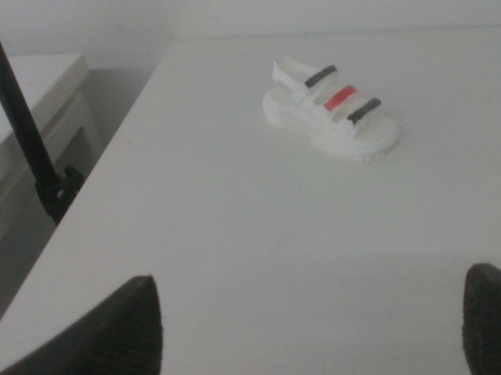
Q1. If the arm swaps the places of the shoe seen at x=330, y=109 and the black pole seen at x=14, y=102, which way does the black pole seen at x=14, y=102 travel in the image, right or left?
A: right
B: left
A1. A

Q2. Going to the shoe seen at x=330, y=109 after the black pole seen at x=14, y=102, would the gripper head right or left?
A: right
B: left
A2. A

